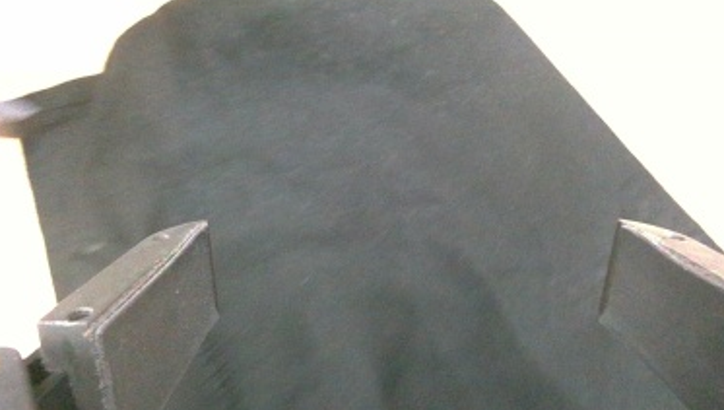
> How far from the camera would you say the spot at (365, 119) is (inches)? Return JSON.
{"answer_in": 7.5}
> Which is the more distant of the spot at (375, 51) and the spot at (307, 177)? Return JSON.
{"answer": "spot at (375, 51)"}
> In this picture, how far from the camera is the spot at (707, 148) (inches)? Return JSON.
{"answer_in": 7.1}
> I'm trying to figure out if the spot at (101, 4) or the spot at (567, 162) is closer to the camera. Which? Return JSON.
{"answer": "spot at (567, 162)"}
> Estimate depth: the spot at (443, 84). Use inches. Return JSON.
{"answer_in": 7.8}
